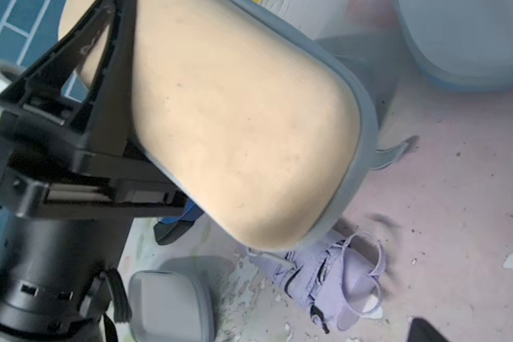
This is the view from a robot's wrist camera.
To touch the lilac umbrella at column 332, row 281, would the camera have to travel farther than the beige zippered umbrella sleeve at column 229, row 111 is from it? Yes.
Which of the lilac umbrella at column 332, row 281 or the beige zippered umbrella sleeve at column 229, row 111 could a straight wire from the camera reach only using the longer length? The lilac umbrella.
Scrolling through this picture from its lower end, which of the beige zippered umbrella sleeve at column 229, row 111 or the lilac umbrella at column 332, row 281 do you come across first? The lilac umbrella.
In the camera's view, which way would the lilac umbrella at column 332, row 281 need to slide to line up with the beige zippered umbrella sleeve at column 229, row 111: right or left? Left.
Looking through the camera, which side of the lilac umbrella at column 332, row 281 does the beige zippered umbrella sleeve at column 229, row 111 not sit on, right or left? Right.
